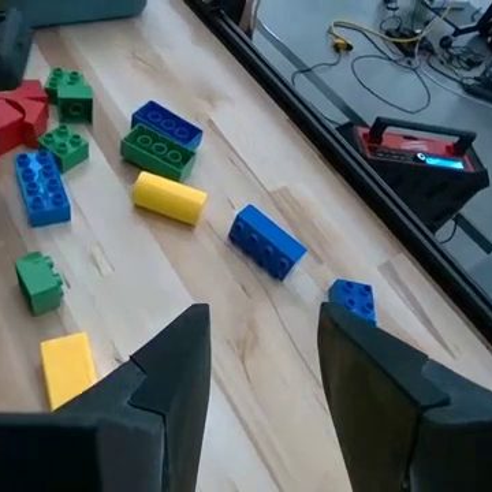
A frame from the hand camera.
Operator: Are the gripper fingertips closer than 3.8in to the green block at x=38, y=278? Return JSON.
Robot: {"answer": false}
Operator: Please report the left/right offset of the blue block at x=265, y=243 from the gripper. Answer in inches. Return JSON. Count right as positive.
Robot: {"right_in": 1.1}
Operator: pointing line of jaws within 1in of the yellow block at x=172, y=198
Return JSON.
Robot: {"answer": false}
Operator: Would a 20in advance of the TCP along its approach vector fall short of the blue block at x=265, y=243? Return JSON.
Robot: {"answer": false}
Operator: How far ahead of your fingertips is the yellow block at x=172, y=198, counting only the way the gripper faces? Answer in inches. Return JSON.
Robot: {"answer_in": 10.8}
